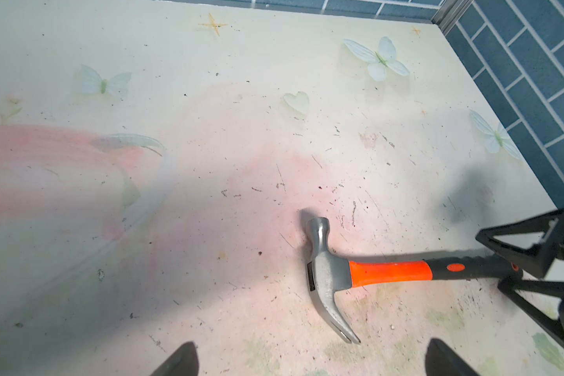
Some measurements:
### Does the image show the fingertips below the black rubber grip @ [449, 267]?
Yes.

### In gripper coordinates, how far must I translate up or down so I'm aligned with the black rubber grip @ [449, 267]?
For the arm to point straight at the black rubber grip @ [449, 267], its up/down shift in the gripper frame is 99 mm down.

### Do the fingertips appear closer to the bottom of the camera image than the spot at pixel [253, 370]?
No.

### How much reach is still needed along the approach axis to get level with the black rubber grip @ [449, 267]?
For the fingertips to be even with the black rubber grip @ [449, 267], the arm must advance 151 mm.

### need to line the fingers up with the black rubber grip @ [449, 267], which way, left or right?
Measured against the claw, the black rubber grip @ [449, 267] lies right.

